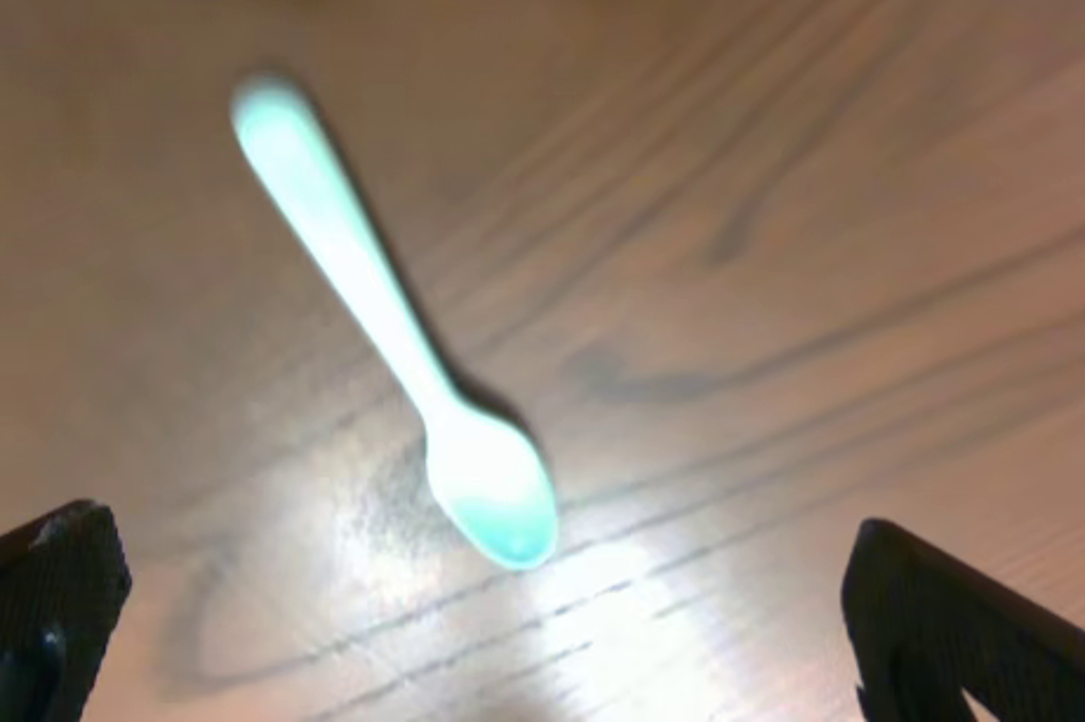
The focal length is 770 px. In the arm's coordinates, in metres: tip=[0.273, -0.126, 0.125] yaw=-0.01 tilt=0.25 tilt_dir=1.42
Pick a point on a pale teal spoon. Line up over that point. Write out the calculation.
Pale teal spoon: at (488, 476)
Where the gripper would land: (458, 332)
Offset right in the picture: about 0.009 m
Offset up in the picture: about -0.044 m
Picture right, in the arm's axes = (cos(yaw), sin(yaw)) = (cos(-0.01), sin(-0.01)) = (1.000, -0.010)
Picture up, in the arm's axes = (-sin(yaw), cos(yaw)) = (0.010, 1.000)
Move = offset right * picture right + offset up * picture up = 0.009 * (1.000, -0.010) + (-0.044) * (0.010, 1.000) = (0.009, -0.044) m
Target = tip + move = (0.273, -0.126) + (0.009, -0.044) = (0.282, -0.170) m
Length of the move = sqrt(0.009^2 + (-0.044)^2) = 0.045 m
Lined up already (within 0.02 m)? 0.045 >= 0.02, so no
